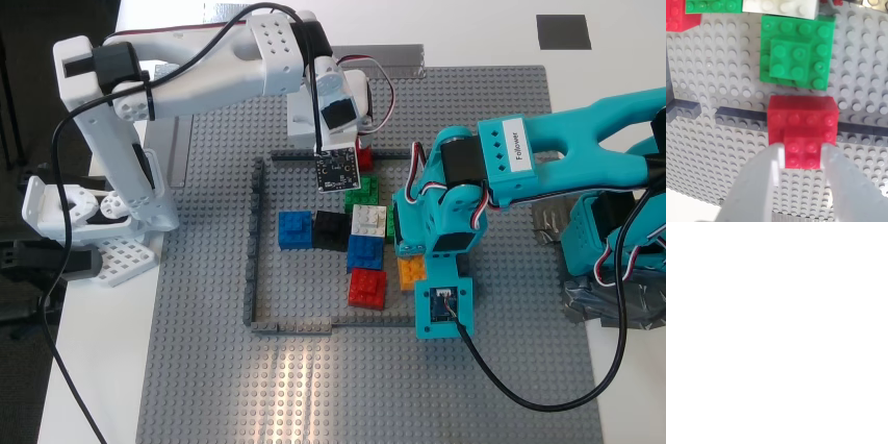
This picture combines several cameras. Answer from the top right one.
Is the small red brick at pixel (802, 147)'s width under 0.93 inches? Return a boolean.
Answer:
False
